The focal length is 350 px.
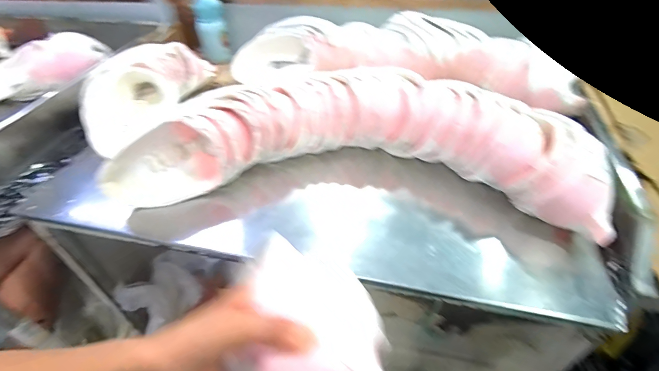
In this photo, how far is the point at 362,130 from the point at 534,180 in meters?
0.298

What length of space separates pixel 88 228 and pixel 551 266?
0.765 m

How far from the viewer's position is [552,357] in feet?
1.722

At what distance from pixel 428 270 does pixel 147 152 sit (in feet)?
1.639

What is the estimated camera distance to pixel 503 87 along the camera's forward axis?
750mm

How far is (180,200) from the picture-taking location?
2.038 feet

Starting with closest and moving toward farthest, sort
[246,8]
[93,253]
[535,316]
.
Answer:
[535,316], [93,253], [246,8]

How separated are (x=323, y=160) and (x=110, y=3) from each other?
912 mm

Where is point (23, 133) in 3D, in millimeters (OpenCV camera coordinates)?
(-613, -104, 691)

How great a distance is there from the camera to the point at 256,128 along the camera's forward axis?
0.612m

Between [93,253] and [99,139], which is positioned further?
[93,253]

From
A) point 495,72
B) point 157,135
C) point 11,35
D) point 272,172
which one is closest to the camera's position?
point 157,135

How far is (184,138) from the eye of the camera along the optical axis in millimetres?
629

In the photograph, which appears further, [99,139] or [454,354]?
[99,139]

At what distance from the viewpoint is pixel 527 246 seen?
571mm

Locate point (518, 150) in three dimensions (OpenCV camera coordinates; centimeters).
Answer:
(29.5, -5.5, 53.9)

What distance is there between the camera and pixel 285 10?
0.965m

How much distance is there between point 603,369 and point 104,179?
3.510ft

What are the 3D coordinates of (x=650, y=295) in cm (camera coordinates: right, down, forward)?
(41.4, 14.1, 44.5)

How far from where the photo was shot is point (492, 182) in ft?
1.917

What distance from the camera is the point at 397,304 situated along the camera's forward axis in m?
0.534

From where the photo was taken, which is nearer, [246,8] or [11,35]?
[246,8]

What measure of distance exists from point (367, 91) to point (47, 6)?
113.7 cm
